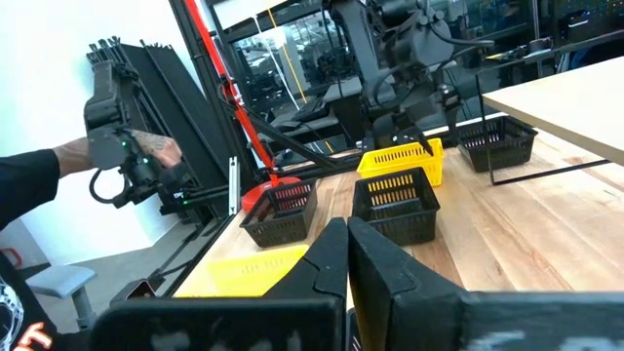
### What's the spatial distance between the spot at pixel 68,256 and the spot at pixel 578,222? Measure in meters. Roughly is fine.
3.5 m

### the depth at the spot at pixel 578,222? Measure in meters. Roughly is fine.
0.4 m

### Give me the depth of the spot at pixel 346,117. Measure in meters. Roughly is fine.
1.2 m

### The spot at pixel 388,227 — depth? Measure in meters. Roughly is fine.
0.4 m

